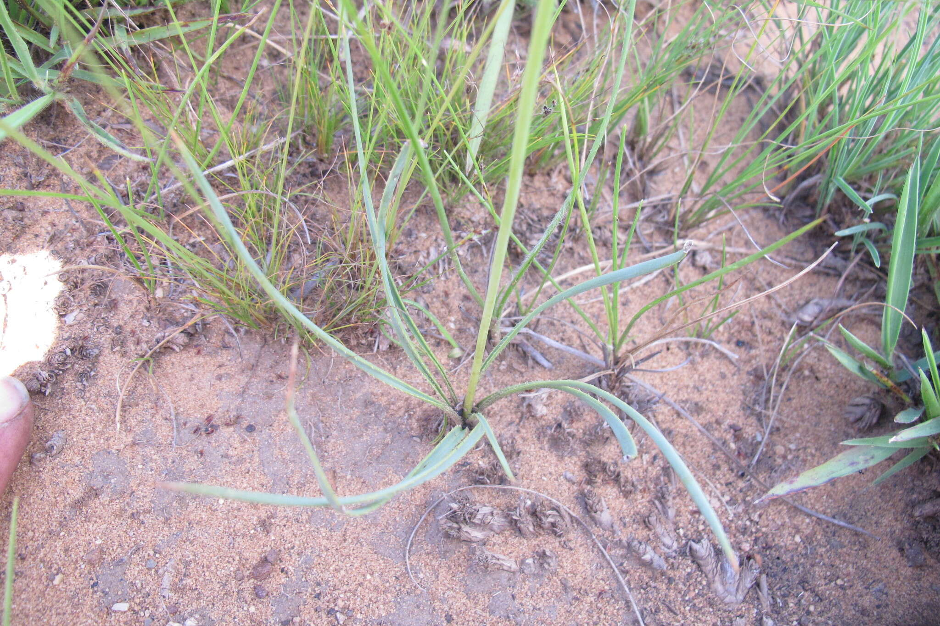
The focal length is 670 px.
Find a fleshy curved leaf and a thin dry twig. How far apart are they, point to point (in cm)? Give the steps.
Fleshy curved leaf: pixel (832, 470), depth ≈ 25.3 cm
Thin dry twig: pixel (738, 462), depth ≈ 27.3 cm
Gap across the image ≈ 2.7 cm
Depth gap = 27.3 − 25.3 = 2.0 cm
Distance = √(gap across the image² + depth gap²) = √(2.7² + 2.0²) = 3.4 cm
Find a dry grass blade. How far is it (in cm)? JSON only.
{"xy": [145, 360], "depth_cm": 24.7}
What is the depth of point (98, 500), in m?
0.229
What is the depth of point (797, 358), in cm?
29.6
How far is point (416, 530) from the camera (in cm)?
23.8
